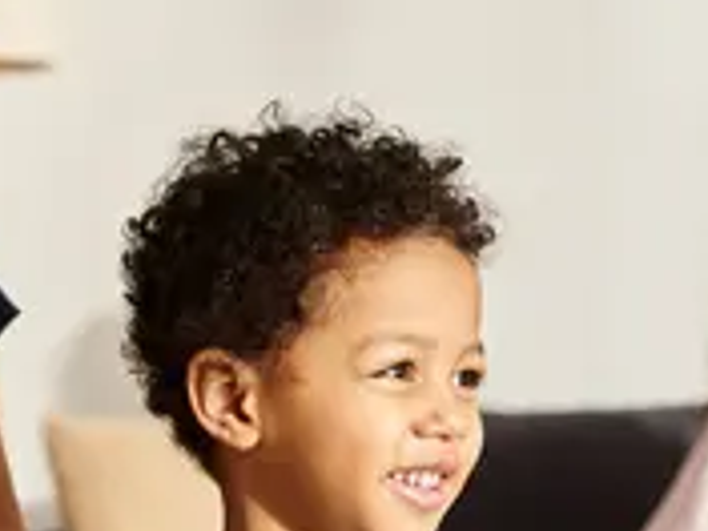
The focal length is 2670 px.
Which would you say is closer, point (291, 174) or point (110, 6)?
point (291, 174)

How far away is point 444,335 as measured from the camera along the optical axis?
1.21 meters

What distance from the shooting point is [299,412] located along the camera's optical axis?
1.22 m

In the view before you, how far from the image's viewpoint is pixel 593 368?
347 centimetres

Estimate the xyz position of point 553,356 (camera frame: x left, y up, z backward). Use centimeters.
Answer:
(-26, -12, -347)

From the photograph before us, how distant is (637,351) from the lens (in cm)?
346

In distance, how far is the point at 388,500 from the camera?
120 cm

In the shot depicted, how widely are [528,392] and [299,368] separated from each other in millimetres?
2273

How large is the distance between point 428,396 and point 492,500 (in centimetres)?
182

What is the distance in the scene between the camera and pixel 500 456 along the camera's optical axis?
302cm

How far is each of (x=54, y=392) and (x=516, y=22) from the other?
0.76 metres

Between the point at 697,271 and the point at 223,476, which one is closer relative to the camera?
the point at 223,476

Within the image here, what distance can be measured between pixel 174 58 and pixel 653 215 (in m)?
0.64

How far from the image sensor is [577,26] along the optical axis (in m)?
3.39

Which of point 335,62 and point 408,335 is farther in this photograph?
point 335,62

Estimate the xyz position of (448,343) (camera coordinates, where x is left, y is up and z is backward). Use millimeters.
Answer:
(-43, -36, -1212)

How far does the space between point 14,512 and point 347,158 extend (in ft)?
0.91

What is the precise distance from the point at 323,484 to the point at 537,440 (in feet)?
6.04

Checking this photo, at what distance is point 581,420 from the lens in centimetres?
305

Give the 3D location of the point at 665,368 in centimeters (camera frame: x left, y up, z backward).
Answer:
(-40, -13, -346)

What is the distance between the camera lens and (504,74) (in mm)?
3398
